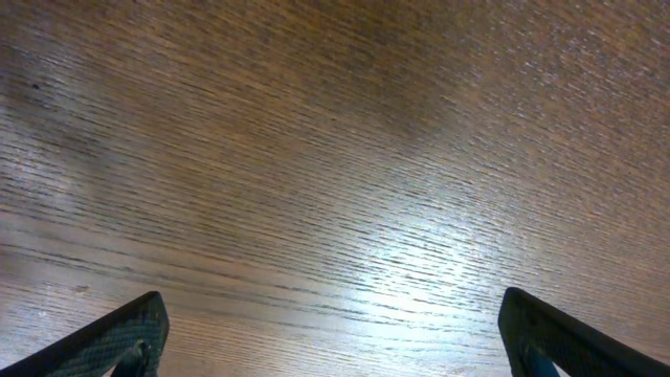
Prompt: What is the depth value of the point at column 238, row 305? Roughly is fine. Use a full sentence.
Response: Seen from the camera, the point at column 238, row 305 lies at a depth of 14 cm.

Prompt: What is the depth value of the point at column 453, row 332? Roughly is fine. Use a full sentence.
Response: Seen from the camera, the point at column 453, row 332 lies at a depth of 16 cm.

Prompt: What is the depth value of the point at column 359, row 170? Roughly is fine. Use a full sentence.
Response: Seen from the camera, the point at column 359, row 170 lies at a depth of 11 cm.

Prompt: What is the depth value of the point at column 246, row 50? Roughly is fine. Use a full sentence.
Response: Seen from the camera, the point at column 246, row 50 lies at a depth of 9 cm.

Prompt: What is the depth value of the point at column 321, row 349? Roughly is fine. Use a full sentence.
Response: Seen from the camera, the point at column 321, row 349 lies at a depth of 16 cm.

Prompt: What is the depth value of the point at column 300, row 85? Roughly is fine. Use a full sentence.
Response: Seen from the camera, the point at column 300, row 85 lies at a depth of 10 cm.

